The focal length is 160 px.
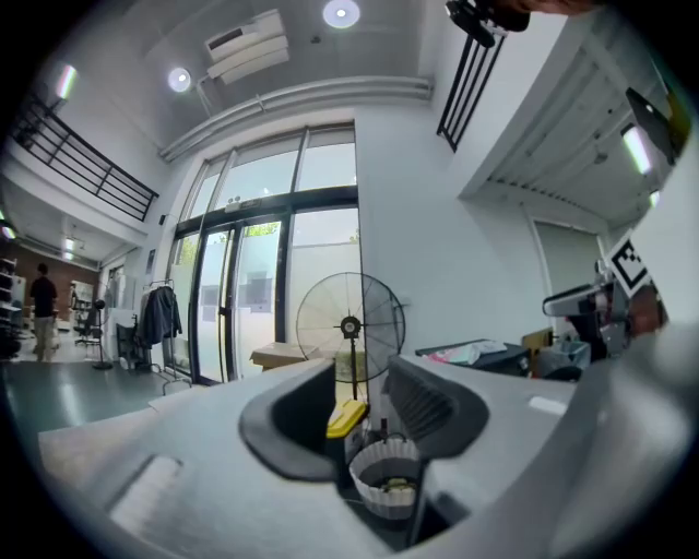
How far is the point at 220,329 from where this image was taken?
1768 mm

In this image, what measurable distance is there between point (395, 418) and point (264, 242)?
8.001 ft

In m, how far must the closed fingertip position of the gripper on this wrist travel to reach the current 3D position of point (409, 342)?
1.456

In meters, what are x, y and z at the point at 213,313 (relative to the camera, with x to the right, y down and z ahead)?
(-2.009, 0.508, 1.854)

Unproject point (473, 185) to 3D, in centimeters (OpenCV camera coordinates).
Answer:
(125.9, -100.5, 142.4)

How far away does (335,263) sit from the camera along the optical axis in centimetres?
191.6

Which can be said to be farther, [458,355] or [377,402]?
[377,402]

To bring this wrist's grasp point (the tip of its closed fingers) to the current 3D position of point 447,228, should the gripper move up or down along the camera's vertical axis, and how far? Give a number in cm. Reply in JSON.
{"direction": "up", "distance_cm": 57.2}

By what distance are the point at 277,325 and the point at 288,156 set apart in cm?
273.3

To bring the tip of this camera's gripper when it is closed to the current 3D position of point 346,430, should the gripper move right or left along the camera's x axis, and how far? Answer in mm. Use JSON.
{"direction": "left", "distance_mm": 62}

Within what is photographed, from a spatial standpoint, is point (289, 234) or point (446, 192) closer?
point (446, 192)

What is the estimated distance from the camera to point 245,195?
2231 millimetres

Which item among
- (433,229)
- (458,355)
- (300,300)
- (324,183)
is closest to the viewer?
(458,355)

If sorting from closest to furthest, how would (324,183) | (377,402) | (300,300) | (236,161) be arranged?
(377,402), (300,300), (324,183), (236,161)

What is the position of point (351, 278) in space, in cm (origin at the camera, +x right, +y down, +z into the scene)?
(-5.0, 1.1, 143.2)

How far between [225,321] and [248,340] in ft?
1.376

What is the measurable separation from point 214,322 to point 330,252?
1.901m

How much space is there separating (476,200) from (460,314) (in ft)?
4.592

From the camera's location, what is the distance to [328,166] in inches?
88.00

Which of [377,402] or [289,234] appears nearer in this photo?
[377,402]

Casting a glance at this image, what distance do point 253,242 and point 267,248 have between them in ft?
0.858

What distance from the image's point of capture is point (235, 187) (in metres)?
2.312

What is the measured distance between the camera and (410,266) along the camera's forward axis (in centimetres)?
152.0

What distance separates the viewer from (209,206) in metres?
2.186

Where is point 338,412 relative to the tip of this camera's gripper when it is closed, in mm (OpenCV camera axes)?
(-120, 742, 701)

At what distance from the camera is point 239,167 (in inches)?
95.89

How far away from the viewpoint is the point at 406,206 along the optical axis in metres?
1.646
